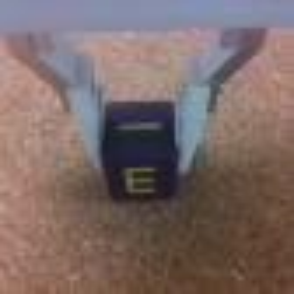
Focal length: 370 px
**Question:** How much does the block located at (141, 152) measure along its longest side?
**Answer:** 5 centimetres

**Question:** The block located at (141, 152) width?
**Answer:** 3 centimetres

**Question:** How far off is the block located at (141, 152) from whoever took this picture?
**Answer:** 17 centimetres

